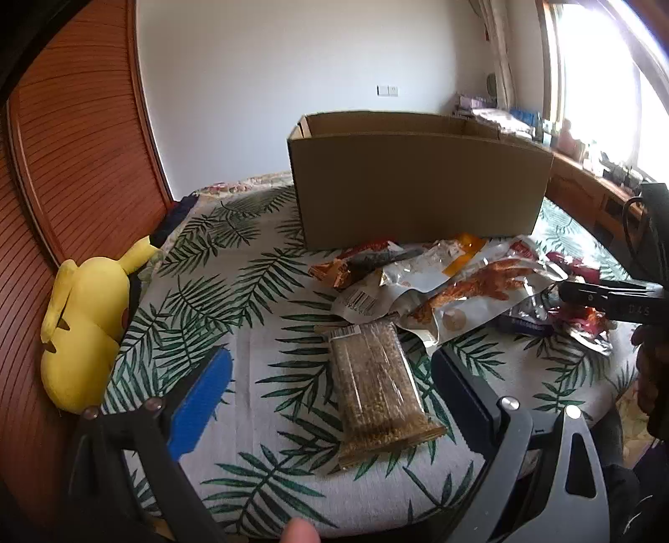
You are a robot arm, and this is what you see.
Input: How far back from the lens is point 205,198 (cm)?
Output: 103.1 centimeters
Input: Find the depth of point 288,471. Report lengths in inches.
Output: 4.5 inches
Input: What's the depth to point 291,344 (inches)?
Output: 7.4 inches
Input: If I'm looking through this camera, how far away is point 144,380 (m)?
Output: 0.159 meters
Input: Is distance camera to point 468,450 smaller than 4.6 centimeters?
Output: no
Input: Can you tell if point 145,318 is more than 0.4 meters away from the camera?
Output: no
